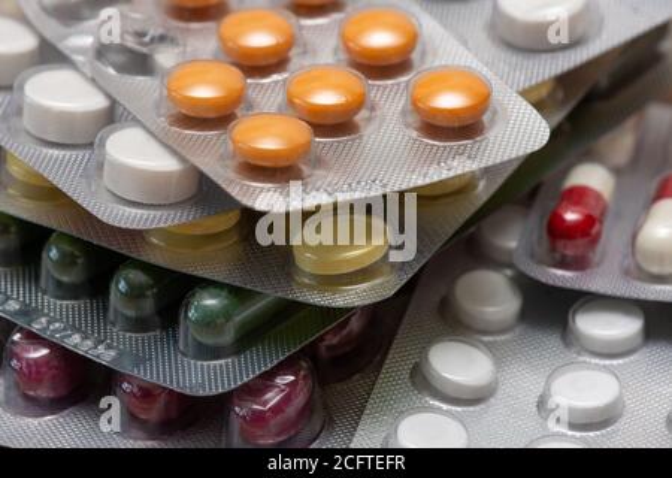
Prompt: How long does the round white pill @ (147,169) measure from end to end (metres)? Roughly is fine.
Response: 0.01 m

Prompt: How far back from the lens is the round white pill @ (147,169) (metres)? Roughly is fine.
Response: 0.22 m

